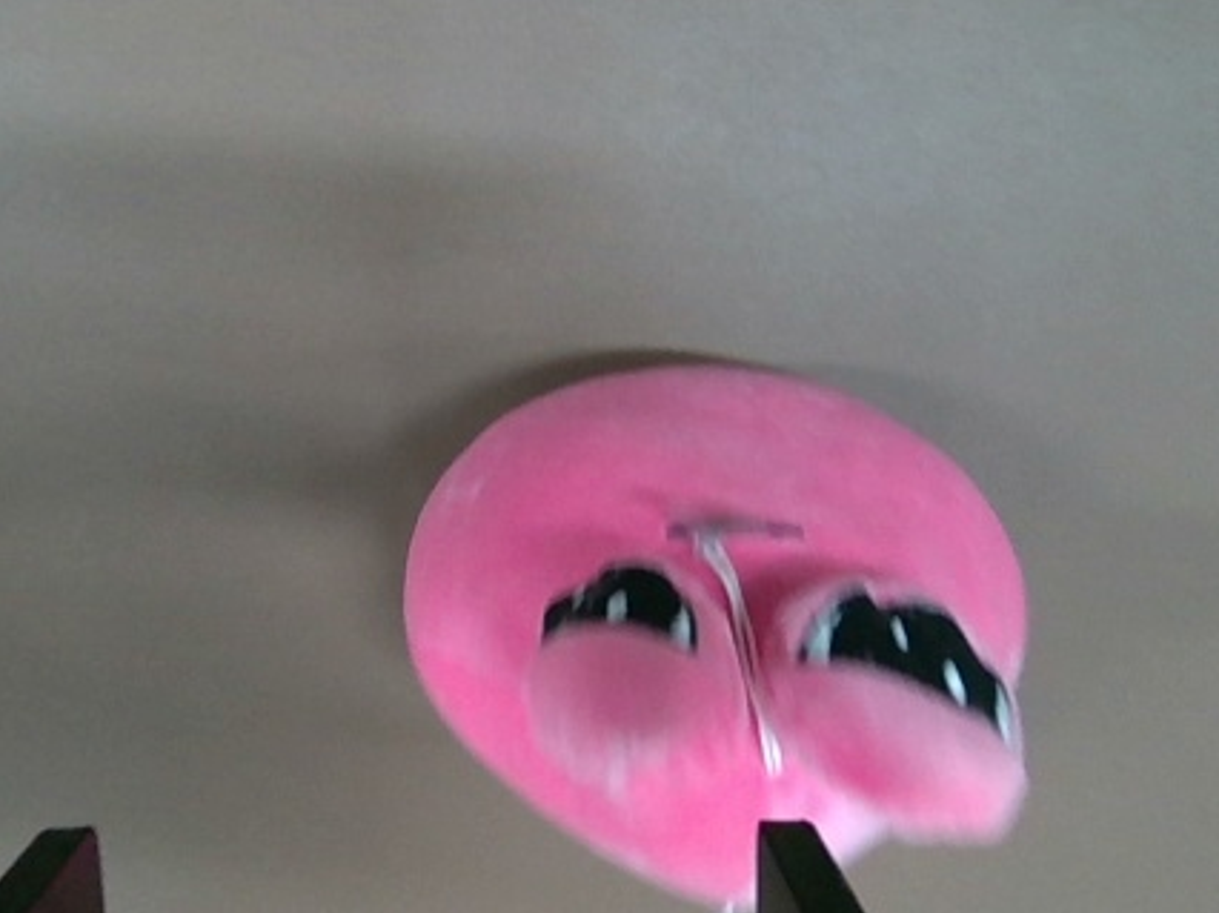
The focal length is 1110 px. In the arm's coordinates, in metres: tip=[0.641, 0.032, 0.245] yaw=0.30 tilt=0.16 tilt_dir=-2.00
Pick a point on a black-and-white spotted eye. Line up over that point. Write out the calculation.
Black-and-white spotted eye: at (628, 596)
Going straight down, the gripper lands at: (513, 541)
Error right in the image ≈ 0.030 m
Error up in the image ≈ 0.005 m (measured parallel to the ground, though from here the point appears below the landing spot)
Image right, in the arm's axes = (cos(yaw), sin(yaw)) = (cos(0.30), sin(0.30)) = (0.955, 0.296)
Image up, in the arm's axes = (-sin(yaw), cos(yaw)) = (-0.296, 0.955)
Move = error right × image right + error up × image up = 0.030 × (0.955, 0.296) + 0.005 × (-0.296, 0.955) = (0.027, 0.014) m
New position = tip + move = (0.641, 0.032) + (0.027, 0.014) = (0.668, 0.046) m
Length of the move = √(0.027² + 0.014²) = 0.030 m
Lined up before moving (within 0.02 m)? 0.030 ≥ 0.02, so no
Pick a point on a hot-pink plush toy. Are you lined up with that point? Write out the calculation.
Hot-pink plush toy: at (711, 602)
Going straight down, the gripper lands at: (513, 541)
Error right in the image ≈ 0.048 m
Error up in the image ≈ 0.001 m
Image right, in the arm's axes = (cos(yaw), sin(yaw)) = (cos(0.30), sin(0.30)) = (0.955, 0.296)
Image up, in the arm's axes = (-sin(yaw), cos(yaw)) = (-0.296, 0.955)
Move = error right × image right + error up × image up = 0.048 × (0.955, 0.296) + 0.001 × (-0.296, 0.955) = (0.046, 0.015) m
New position = tip + move = (0.641, 0.032) + (0.046, 0.015) = (0.687, 0.047) m
Length of the move = √(0.046² + 0.015²) = 0.048 m
Lined up (within 0.02 m)? 0.048 ≥ 0.02, so no
